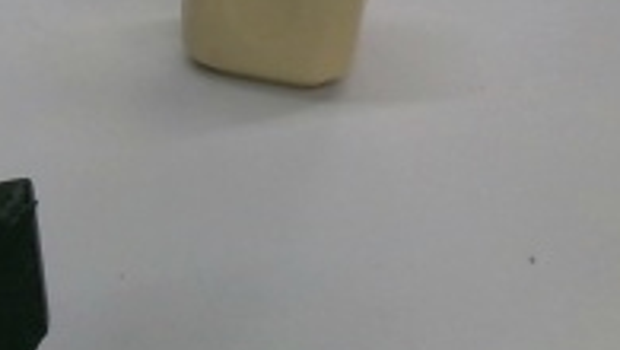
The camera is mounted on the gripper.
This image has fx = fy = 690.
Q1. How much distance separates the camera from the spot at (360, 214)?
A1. About 26.5 cm.

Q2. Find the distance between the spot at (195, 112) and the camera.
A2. About 30.5 cm.

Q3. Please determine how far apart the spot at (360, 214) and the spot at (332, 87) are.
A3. About 9.0 cm.

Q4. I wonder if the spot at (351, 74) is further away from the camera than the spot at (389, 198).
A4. Yep.

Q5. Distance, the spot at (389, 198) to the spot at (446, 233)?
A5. About 2.7 cm.

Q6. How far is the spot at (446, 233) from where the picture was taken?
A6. About 26.3 cm.

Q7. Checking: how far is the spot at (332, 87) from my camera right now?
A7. About 33.4 cm.

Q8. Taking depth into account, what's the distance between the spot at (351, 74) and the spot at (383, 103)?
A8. About 2.8 cm.

